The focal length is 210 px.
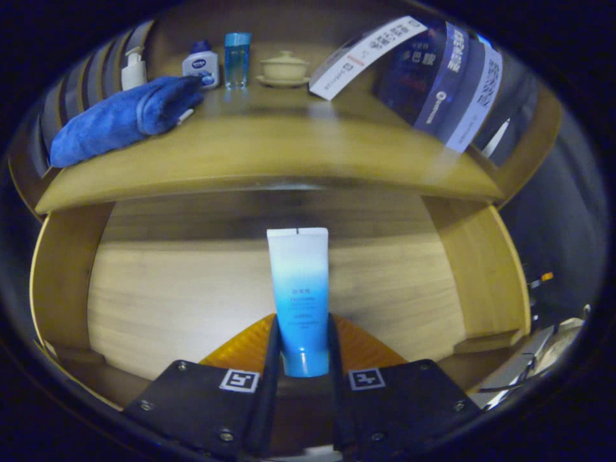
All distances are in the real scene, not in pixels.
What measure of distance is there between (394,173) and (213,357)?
0.168 m

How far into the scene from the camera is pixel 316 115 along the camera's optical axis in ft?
0.588

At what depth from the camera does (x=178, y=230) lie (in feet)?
0.697

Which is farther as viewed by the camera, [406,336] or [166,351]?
[406,336]

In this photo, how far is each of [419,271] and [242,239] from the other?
0.692ft

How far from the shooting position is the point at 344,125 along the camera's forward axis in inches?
6.76

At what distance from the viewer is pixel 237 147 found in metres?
0.129

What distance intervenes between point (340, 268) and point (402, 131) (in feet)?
0.607

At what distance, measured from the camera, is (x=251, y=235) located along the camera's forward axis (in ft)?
0.731

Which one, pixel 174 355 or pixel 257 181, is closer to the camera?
pixel 257 181

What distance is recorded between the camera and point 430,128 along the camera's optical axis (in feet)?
0.660

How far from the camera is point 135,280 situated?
0.557 ft

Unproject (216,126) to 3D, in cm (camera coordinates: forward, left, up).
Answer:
(14.7, 7.8, 10.4)

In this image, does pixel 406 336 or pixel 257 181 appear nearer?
pixel 257 181

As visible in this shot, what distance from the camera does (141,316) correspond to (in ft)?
0.495

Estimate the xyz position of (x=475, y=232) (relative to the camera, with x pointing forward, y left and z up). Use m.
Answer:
(0.186, -0.193, 0.001)

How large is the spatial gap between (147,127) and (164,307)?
0.643ft
